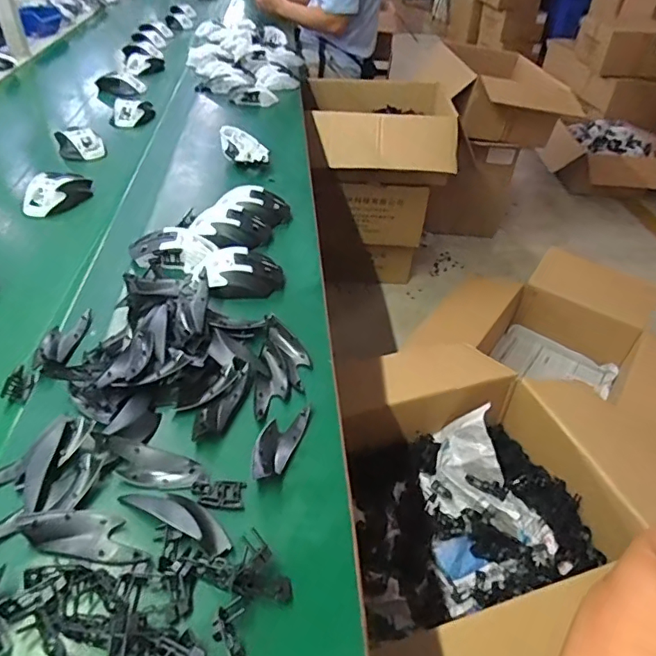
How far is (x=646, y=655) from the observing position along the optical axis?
0.290m

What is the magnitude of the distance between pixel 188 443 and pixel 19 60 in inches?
46.69

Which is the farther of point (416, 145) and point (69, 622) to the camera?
point (416, 145)

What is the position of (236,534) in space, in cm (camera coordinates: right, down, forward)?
(-7.2, 16.3, 40.6)

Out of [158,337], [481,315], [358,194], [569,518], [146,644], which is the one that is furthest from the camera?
[481,315]

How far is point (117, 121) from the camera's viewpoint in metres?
0.999

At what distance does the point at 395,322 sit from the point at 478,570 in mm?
1002

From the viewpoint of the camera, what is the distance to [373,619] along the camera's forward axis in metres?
0.775

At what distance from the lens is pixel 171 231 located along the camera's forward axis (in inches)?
26.40

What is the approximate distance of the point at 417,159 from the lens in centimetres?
139.3

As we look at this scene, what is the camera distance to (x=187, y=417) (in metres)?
0.496

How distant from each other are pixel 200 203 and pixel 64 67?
0.992 meters

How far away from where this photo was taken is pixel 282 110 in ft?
3.815

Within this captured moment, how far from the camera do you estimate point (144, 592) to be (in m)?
0.373

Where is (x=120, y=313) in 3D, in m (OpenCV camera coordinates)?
(-0.232, -0.016, 0.574)

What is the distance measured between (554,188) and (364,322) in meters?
1.427

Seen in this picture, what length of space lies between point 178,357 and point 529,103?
5.080 feet

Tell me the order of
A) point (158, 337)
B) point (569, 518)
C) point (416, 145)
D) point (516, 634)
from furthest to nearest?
point (416, 145), point (569, 518), point (516, 634), point (158, 337)

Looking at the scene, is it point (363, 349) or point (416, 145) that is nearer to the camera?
point (416, 145)

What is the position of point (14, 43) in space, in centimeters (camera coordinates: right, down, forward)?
(-72.5, -65.8, 118.5)

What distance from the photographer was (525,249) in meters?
2.071

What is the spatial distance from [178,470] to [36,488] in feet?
0.358

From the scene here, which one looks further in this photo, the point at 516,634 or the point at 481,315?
the point at 481,315
